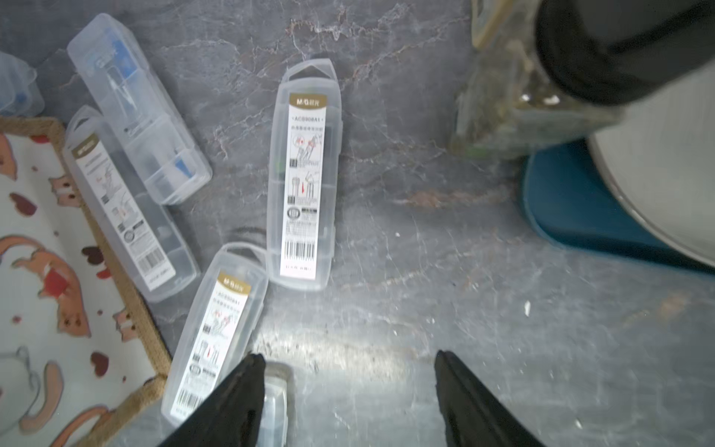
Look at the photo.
Is the target, the blue tray near (572, 210), left or right of where the fingers are?

Looks like right.

